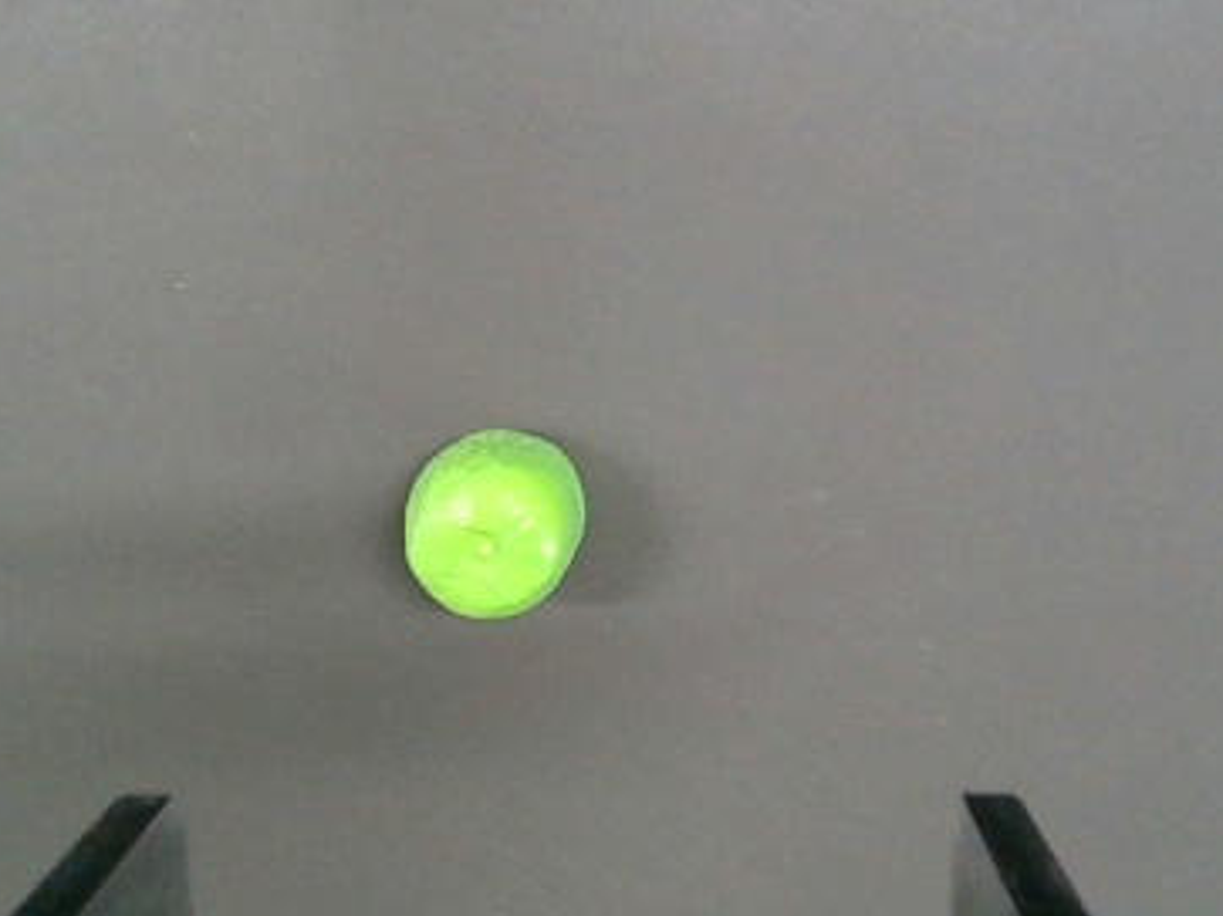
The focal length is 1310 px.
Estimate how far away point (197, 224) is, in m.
0.556
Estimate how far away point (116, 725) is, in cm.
59.9
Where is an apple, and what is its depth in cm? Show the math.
Position in the image: (494, 525)
Edges: (494, 430), (494, 620)
Apparent size = 620 - 430 = 190 px
True size ≈ 7.7 cm
Distance = focal length · true size / apparent size = 1310 · 7.7 / 190 = 53.1 cm
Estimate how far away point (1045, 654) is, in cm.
59.1
